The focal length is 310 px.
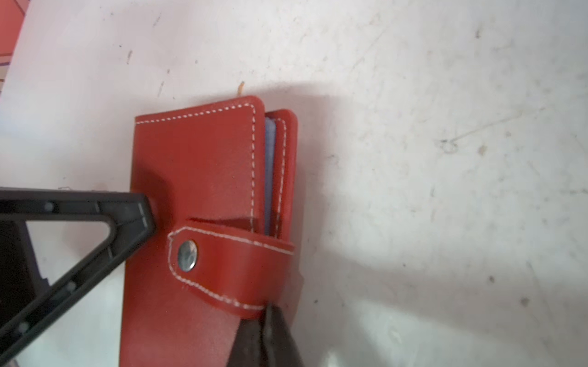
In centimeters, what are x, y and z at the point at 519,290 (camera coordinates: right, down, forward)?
(5.8, 2.5, 9.1)

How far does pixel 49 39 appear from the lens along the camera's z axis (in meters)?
0.306

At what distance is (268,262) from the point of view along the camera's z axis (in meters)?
0.093

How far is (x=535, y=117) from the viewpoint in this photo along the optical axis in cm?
9.3

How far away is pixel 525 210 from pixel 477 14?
0.191 ft

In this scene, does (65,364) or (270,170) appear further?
(65,364)

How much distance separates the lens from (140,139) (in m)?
0.125

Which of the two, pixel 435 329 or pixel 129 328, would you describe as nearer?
pixel 435 329

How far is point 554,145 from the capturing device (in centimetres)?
9.0

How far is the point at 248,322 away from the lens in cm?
8.7

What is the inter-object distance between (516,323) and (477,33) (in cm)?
7.9

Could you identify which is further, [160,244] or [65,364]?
[65,364]

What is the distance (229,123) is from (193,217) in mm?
34

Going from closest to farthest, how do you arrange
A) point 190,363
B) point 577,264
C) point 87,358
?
1. point 577,264
2. point 190,363
3. point 87,358

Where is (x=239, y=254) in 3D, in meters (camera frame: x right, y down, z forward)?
(-0.017, 0.019, 0.093)

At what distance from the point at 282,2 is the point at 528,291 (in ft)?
0.444

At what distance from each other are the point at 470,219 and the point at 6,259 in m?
0.176

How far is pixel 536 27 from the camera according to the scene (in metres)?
0.094

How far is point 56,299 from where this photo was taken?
9.7 cm

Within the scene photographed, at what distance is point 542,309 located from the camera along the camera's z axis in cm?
8.9

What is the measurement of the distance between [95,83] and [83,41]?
0.063m

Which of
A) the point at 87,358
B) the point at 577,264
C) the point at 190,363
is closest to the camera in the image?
the point at 577,264

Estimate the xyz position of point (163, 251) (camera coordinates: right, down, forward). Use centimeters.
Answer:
(-5.0, 2.4, 11.6)
